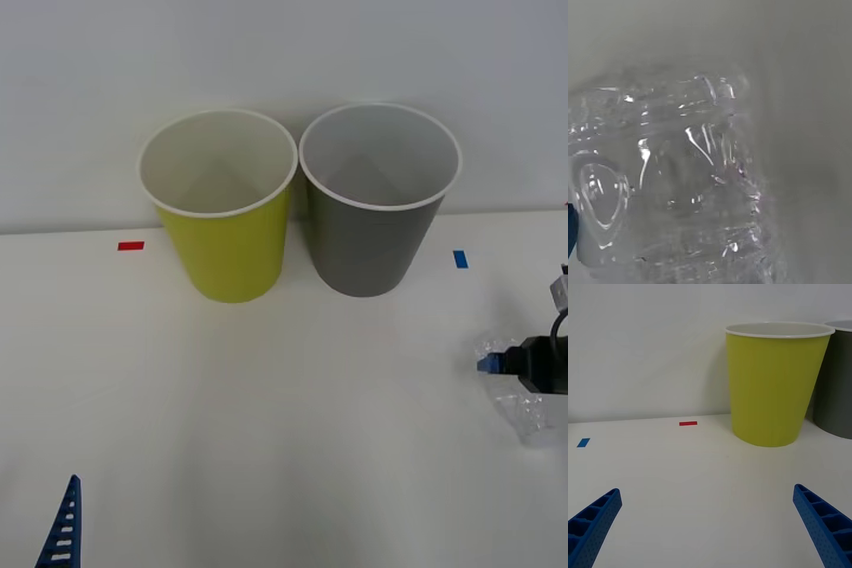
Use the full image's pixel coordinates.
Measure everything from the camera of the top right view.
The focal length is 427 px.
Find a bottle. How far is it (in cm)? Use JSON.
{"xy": [676, 252], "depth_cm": 16.6}
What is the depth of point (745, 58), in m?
0.167
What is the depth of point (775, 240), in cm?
16.2
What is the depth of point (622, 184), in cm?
17.1
